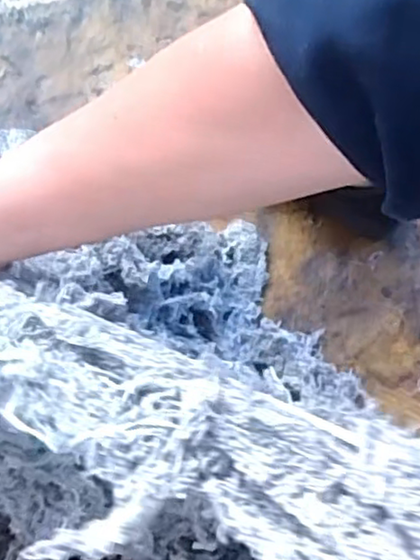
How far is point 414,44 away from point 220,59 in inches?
2.94

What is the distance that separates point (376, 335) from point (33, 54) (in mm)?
539

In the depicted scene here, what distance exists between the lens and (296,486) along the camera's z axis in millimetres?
257

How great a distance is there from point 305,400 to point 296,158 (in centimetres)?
46.1

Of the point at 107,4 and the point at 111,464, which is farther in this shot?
the point at 107,4

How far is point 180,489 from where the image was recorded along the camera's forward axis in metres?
0.26

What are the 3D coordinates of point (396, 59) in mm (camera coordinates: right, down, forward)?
(55, -66, 193)

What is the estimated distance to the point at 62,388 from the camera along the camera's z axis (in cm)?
30.1

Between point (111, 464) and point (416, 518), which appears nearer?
point (416, 518)

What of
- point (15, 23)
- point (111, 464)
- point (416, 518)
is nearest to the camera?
point (416, 518)

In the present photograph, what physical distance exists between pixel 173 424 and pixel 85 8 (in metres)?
0.69

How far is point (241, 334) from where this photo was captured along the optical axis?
71.0 centimetres

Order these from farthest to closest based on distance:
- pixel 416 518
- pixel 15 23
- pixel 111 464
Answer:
pixel 15 23 > pixel 111 464 > pixel 416 518

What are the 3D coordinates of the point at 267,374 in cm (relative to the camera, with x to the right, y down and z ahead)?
(5.8, 9.5, 70.3)

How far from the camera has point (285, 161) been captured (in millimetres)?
259

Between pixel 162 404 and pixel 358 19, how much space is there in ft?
0.56

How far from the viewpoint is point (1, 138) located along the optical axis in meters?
0.65

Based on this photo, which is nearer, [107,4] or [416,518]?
[416,518]

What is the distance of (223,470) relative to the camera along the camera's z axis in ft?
0.89

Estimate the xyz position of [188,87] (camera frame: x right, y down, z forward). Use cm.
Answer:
(-0.8, -7.4, 24.9)

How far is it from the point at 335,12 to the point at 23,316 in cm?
21.9

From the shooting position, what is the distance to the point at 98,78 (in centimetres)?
80.3

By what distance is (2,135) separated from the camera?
0.65 metres
